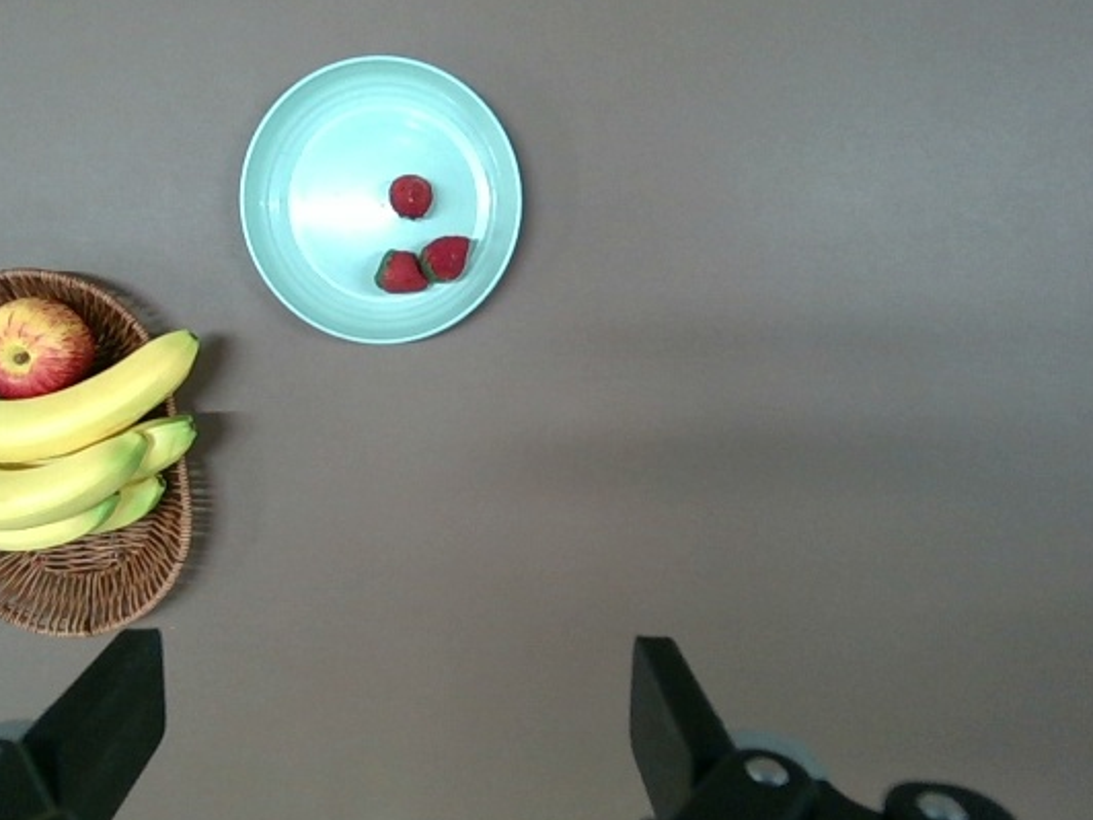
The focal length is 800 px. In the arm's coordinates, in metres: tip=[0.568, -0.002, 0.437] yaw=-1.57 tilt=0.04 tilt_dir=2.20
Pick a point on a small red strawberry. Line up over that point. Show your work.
Small red strawberry: at (446, 255)
Going straight down, the gripper lands at: (454, 398)
Error right in the image ~ -0.002 m
Error up in the image ~ 0.105 m
Image right, in the arm's axes = (cos(yaw), sin(yaw)) = (cos(-1.57), sin(-1.57)) = (0.001, -1.000)
Image up, in the arm's axes = (-sin(yaw), cos(yaw)) = (1.000, 0.001)
Move = error right * image right + error up * image up = -0.002 * (0.001, -1.000) + 0.105 * (1.000, 0.001) = (0.105, 0.002) m
Target = tip + move = (0.568, -0.002) + (0.105, 0.002) = (0.673, 0.000) m
Length of the move = sqrt(0.105**2 + 0.002**2) = 0.105 m
Already lined up (within 0.02 m)? 0.105 >= 0.02, so no
